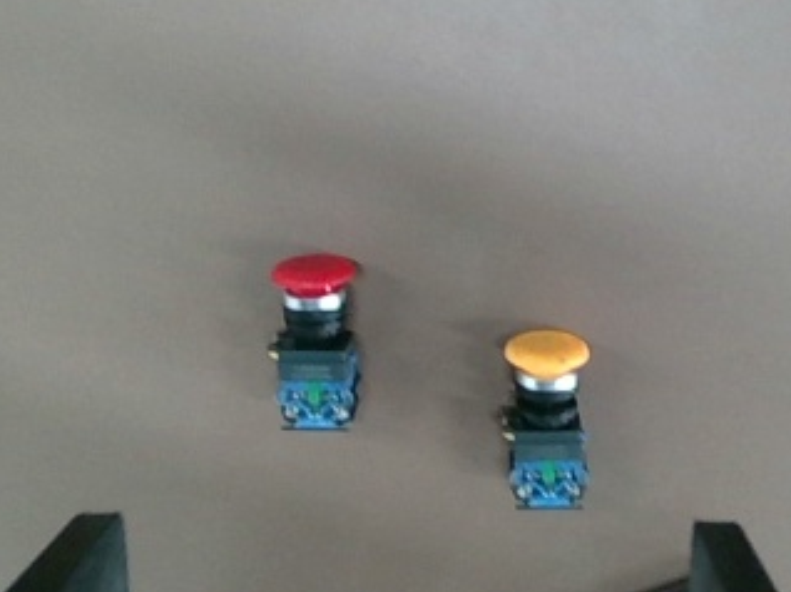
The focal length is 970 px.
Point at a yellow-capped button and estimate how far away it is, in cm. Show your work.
Pixel: (550, 354)
Edges: (506, 355), (588, 355)
Size in pixels = 588 - 506 = 82 px
True size ~ 3.8 cm
Distance = focal length * true size / size in pixels = 970 * 3.8 / 82 = 45.0 cm
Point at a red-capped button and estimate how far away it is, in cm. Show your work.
Pixel: (312, 277)
Edges: (272, 276), (354, 276)
Size in pixels = 354 - 272 = 82 px
True size ~ 3.7 cm
Distance = focal length * true size / size in pixels = 970 * 3.7 / 82 = 43.8 cm
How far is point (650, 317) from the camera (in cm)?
46.6
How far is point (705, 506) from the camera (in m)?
0.482
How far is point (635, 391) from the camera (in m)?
0.472
